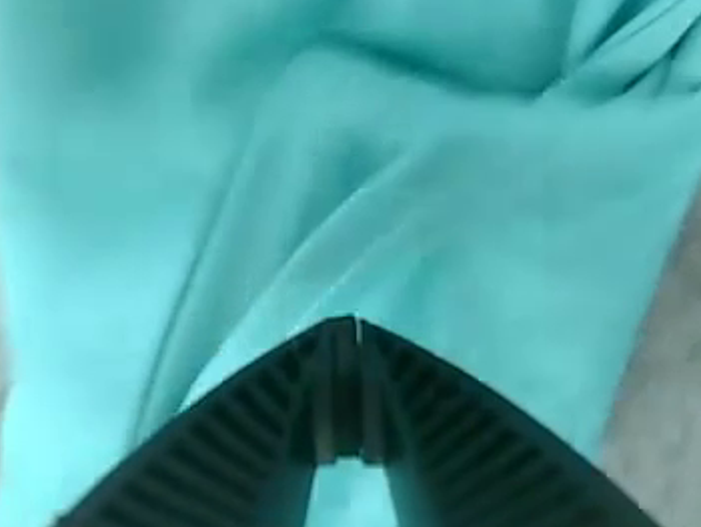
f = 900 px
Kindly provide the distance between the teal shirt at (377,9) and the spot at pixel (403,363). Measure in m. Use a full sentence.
From the teal shirt at (377,9) to the spot at pixel (403,363) it is 0.058 m.
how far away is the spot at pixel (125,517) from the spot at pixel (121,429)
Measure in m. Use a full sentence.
In the real scene, the spot at pixel (121,429) and the spot at pixel (125,517) are separated by 0.083 m, point to point.
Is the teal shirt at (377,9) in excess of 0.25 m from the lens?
no
